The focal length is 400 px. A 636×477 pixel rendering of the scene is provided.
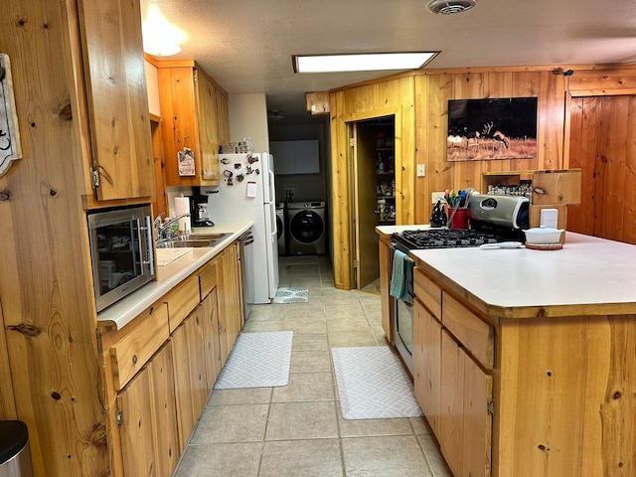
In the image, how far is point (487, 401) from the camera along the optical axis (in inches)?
47.4

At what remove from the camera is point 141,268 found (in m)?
1.50

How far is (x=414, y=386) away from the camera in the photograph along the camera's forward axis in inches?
84.7

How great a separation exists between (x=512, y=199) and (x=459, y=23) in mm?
1357

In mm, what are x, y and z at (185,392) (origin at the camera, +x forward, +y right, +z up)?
(1824, -601, -695)

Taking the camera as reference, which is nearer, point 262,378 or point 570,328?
point 570,328

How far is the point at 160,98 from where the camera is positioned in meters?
3.34

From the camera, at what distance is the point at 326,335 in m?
3.33

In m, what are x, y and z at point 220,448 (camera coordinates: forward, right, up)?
(1.91, -0.47, -1.00)

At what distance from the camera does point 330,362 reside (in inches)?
111

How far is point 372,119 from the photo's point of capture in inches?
169

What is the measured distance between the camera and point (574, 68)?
12.7 feet

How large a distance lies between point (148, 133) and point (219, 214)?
2.57 m

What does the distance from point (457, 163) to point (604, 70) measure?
65.3 inches

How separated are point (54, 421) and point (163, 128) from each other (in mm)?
2657

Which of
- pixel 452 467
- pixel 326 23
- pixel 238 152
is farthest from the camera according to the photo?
pixel 238 152

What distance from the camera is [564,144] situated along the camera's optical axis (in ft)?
13.0

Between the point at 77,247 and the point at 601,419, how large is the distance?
160 cm

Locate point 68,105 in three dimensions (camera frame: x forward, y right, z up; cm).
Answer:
(110, -68, 36)

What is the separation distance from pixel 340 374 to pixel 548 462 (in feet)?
5.11

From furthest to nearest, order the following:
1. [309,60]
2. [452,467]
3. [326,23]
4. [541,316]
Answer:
[309,60] > [326,23] > [452,467] > [541,316]

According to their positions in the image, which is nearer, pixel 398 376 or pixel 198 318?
pixel 198 318

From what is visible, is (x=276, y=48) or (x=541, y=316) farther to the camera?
(x=276, y=48)
